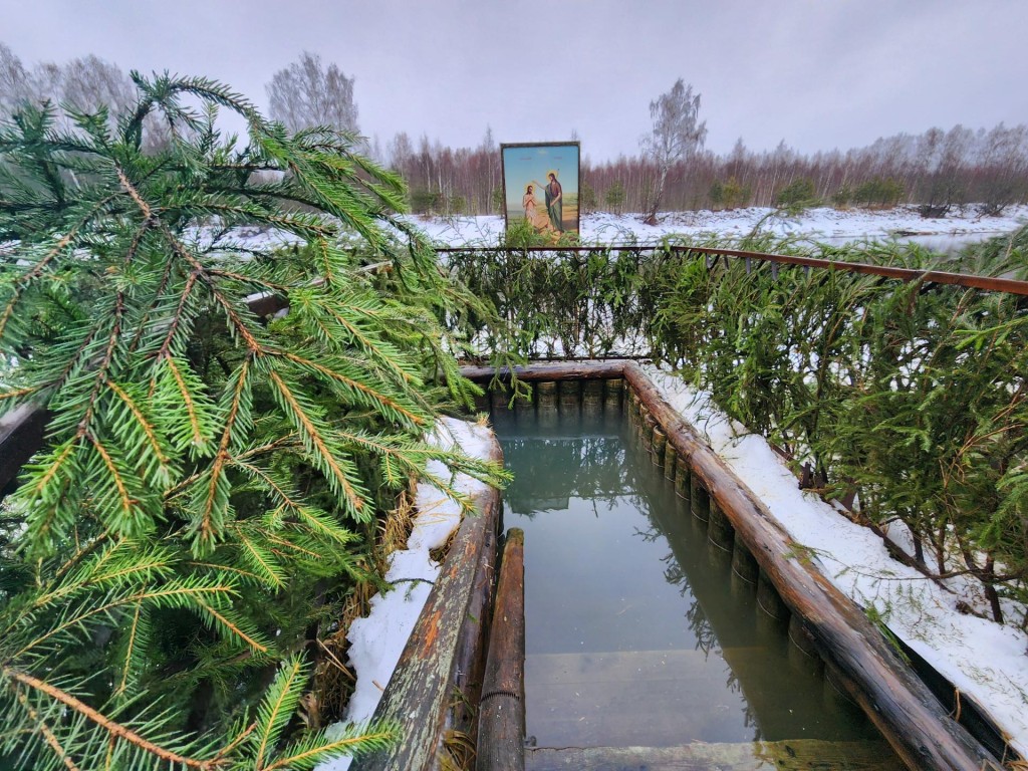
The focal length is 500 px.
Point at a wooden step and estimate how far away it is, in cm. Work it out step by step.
Position in the image: (631, 700)
Edge pixels: (526, 698), (744, 700)
Size in the image = sqrt((744 - 526)**2 + (700 - 698)**2) = 218 px
Real size ~ 101.1 cm
Depth = focal length * real size / size in the image = 500 * 101.1 / 218 = 231.9 cm
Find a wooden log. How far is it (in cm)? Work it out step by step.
Position in the image: (549, 371)
Edge pixels: (461, 373), (623, 369)
Size in the image = sqrt((623 - 461)**2 + (373 - 369)**2) = 162 px
Real size ~ 155.5 cm
Depth = focal length * real size / size in the image = 500 * 155.5 / 162 = 479.9 cm
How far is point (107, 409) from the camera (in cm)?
105.9
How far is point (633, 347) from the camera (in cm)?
542.1
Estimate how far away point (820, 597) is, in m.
2.17
